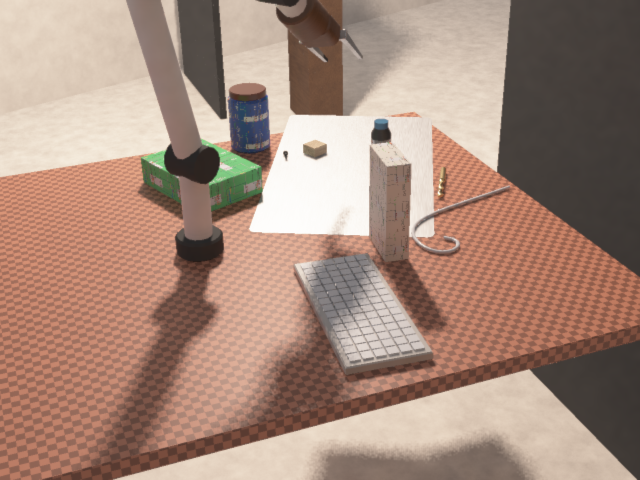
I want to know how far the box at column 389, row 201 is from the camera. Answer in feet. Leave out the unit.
4.9
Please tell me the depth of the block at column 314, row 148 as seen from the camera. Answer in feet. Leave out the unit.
6.3
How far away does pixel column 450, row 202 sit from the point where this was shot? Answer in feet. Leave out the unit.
5.7
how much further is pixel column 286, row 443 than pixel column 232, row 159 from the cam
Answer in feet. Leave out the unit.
1.2
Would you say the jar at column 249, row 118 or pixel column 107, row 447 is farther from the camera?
jar at column 249, row 118
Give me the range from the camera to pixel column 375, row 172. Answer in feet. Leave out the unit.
5.0
